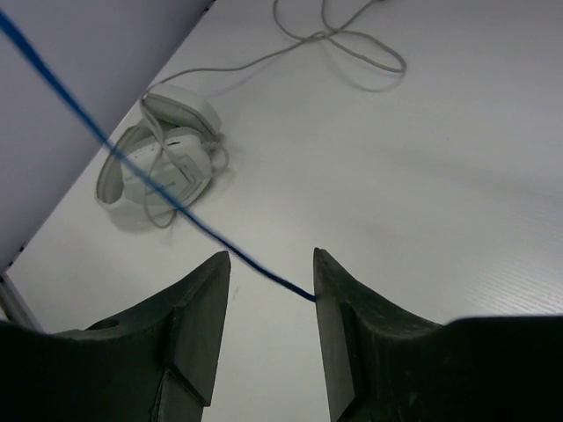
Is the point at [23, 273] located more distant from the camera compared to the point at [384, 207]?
Yes.
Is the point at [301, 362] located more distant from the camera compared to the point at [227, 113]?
No.
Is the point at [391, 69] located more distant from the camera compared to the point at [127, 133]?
No.
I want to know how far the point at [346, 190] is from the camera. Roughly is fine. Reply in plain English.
36 cm or so.
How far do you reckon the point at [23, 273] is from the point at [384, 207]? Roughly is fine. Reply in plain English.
Around 57 cm, point to point.
